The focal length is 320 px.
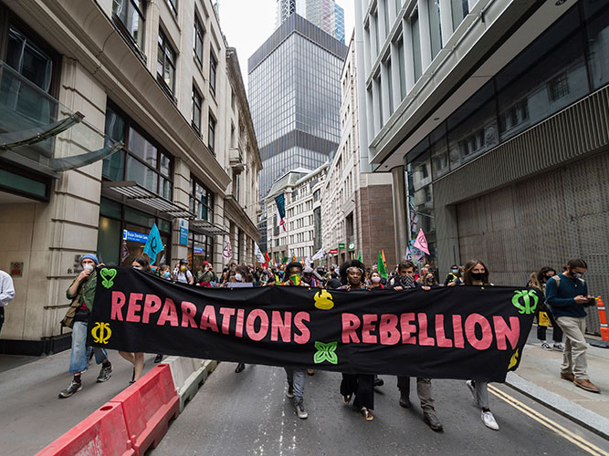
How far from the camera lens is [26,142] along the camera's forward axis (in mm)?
6000

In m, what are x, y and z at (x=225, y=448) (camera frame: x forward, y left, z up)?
(3.48, 0.87, -2.39)

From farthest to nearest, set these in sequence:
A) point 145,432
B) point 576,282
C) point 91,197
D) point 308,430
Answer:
point 91,197 > point 576,282 > point 308,430 > point 145,432

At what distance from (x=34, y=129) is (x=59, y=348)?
15.4ft

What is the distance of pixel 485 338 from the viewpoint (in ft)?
13.7

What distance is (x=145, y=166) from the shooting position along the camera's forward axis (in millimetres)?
11691

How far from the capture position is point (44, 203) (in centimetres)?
708

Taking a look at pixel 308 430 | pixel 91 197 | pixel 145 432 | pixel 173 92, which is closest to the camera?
pixel 145 432

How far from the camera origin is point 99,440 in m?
2.59

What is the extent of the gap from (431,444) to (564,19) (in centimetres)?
1243

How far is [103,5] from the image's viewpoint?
8.45m

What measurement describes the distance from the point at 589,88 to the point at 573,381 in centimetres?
828

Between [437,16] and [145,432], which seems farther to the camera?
[437,16]

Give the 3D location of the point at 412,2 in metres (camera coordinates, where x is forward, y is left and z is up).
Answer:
(16.49, -5.37, 11.34)

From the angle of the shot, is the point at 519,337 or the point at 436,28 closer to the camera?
the point at 519,337

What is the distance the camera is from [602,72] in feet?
29.6

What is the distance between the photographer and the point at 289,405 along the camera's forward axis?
185 inches

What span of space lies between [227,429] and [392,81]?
19.8 m

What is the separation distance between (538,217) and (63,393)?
44.2 feet

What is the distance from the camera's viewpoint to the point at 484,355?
4.11 metres

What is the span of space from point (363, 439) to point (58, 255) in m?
7.25

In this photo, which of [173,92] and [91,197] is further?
[173,92]

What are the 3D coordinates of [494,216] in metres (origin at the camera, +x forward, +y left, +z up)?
(13.58, -7.74, 0.47)
